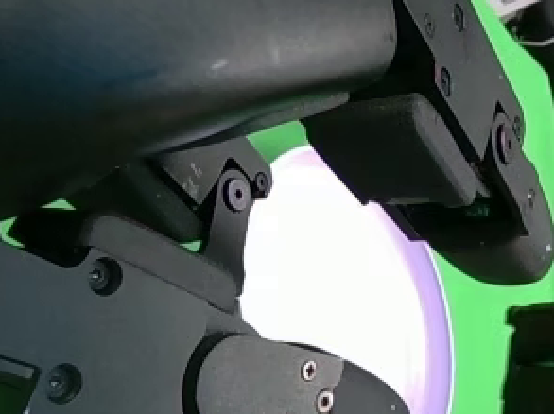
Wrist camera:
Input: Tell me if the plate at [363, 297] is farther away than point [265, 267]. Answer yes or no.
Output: yes
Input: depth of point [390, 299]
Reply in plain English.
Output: About 48.9 cm.
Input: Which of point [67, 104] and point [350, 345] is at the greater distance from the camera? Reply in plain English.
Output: I'd go with point [350, 345].
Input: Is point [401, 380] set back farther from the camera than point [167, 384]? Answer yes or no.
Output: yes
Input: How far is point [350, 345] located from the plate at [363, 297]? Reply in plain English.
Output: That's roughly 3.6 cm.
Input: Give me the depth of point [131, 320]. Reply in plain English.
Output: The camera is 11.7 cm from point [131, 320].
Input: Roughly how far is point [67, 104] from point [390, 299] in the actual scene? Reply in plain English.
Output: Just about 43.0 cm.
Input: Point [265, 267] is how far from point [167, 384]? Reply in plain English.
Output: Straight line: 28.4 cm.
